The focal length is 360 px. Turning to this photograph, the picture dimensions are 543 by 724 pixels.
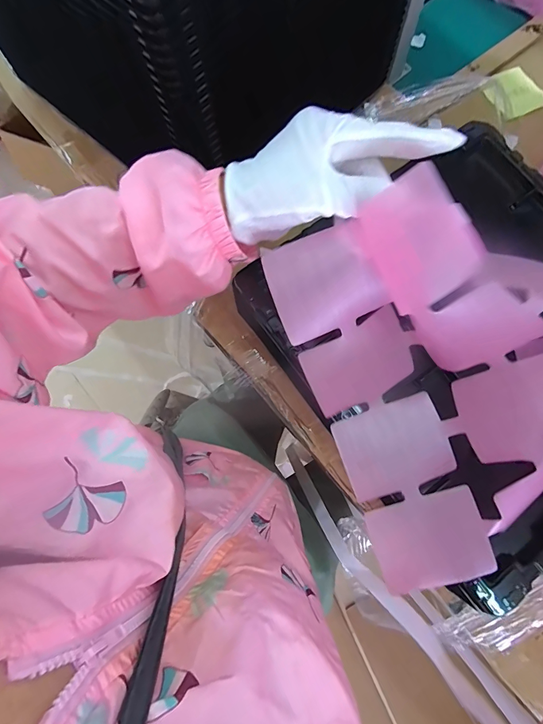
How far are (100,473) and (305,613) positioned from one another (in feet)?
0.553

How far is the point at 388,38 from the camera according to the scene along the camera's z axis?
425mm

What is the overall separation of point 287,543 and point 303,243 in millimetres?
298

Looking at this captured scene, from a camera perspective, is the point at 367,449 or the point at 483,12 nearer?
the point at 367,449

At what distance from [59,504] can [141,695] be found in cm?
10.0

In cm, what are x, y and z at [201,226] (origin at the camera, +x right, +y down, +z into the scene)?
(-4.7, -9.1, 24.8)

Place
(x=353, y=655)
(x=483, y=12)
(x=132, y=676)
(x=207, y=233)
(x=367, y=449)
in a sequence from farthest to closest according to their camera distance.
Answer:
(x=353, y=655)
(x=483, y=12)
(x=367, y=449)
(x=207, y=233)
(x=132, y=676)

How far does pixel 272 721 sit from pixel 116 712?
78mm

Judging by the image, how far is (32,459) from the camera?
8.13 inches

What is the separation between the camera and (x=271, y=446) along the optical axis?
628 millimetres

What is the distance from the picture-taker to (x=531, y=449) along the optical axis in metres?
0.263

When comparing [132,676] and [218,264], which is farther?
[218,264]

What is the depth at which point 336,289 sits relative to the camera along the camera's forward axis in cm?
26.6

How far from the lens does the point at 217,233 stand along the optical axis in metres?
0.254

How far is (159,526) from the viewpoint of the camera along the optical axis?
22.9 centimetres

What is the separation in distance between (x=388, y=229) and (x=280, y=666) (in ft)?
0.888

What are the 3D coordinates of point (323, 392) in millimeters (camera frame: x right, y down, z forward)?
(46, 27, 310)

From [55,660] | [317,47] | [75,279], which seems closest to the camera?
[55,660]

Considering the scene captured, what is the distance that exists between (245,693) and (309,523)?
0.390 meters

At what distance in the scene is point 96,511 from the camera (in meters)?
0.210

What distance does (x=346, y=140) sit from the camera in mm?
224

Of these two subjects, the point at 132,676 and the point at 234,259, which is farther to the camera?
the point at 234,259

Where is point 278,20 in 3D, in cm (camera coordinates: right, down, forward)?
(0.7, -28.7, 31.1)
